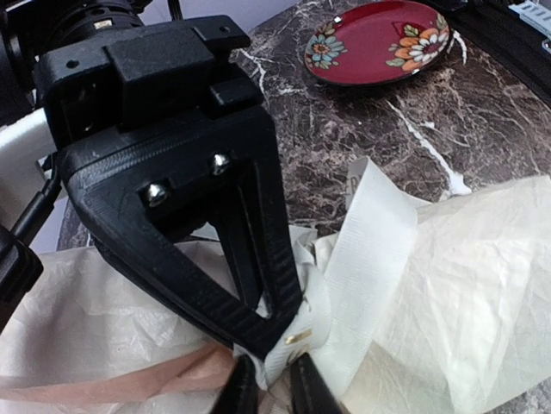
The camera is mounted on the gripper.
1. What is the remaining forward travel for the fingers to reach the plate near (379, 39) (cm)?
25.3 cm
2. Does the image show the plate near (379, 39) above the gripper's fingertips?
Yes
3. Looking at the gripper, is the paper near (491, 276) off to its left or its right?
Right
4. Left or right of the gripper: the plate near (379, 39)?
Right
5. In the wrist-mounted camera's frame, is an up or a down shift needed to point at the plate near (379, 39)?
Up
